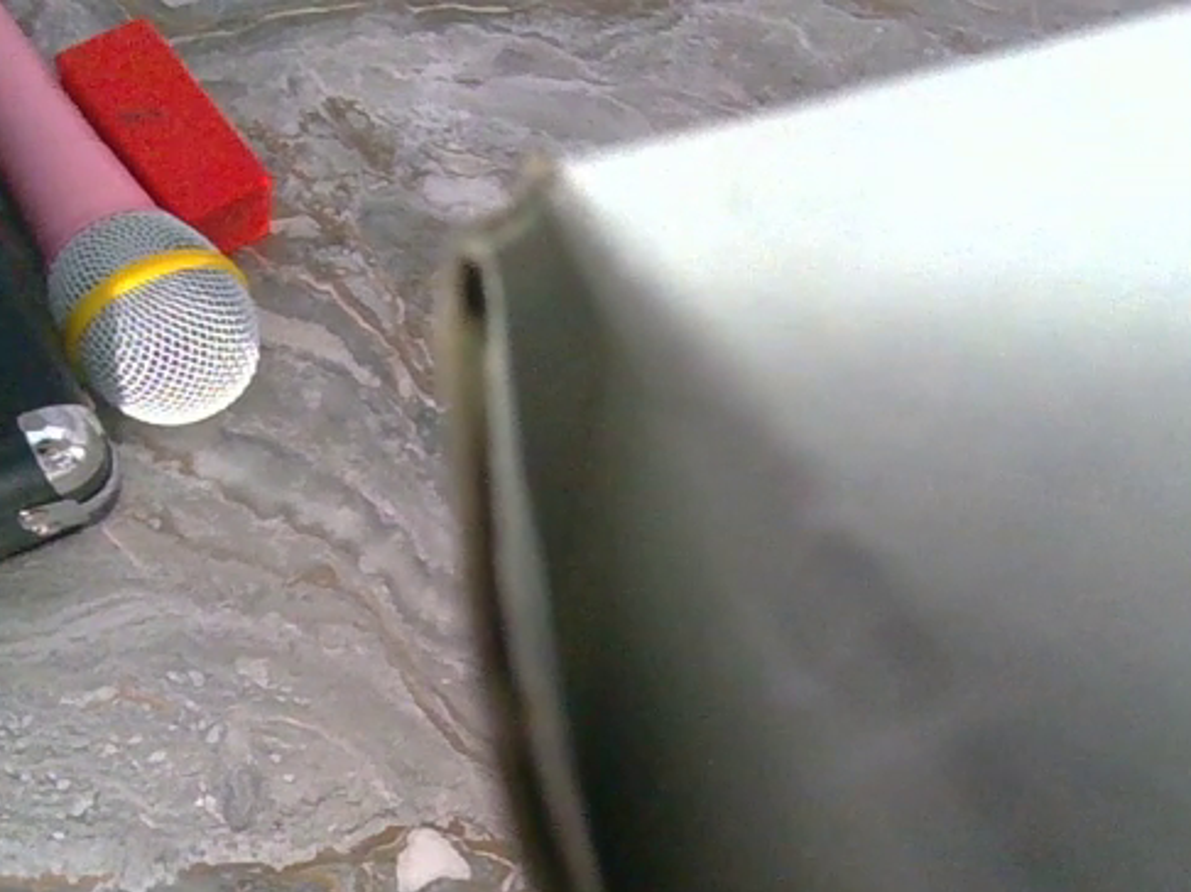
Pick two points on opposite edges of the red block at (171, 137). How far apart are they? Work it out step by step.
Real size ~ 3.2 cm
Endpoints: (130, 171), (214, 103)
Size in the image = sqrt((214 - 130)**2 + (171 - 103)**2) = 108 px
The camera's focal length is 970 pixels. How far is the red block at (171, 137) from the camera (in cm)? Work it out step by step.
Distance from the camera = focal length * real size / size in the image = 970 * 3.2 / 108 = 28.7 cm
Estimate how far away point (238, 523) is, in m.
0.286
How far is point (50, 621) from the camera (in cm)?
26.6
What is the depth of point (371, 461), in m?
0.302
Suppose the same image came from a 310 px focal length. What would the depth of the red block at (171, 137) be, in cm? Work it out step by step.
Distance from the camera = focal length * real size / size in the image = 310 * 3.2 / 108 = 9.2 cm
